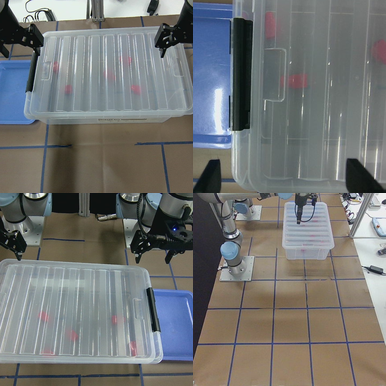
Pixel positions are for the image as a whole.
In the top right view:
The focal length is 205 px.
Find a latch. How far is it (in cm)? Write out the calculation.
Pixel: (240, 73)
Endpoints: (241, 130), (241, 18)
Span in the image = 130 - 18 = 112 px
Actual span ~ 17.5 cm
Distance = focal length * actual span / span in the image = 205 * 17.5 / 112 = 32.0 cm
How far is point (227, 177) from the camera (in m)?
0.512
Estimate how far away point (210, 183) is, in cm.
11.8
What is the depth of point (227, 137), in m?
0.501
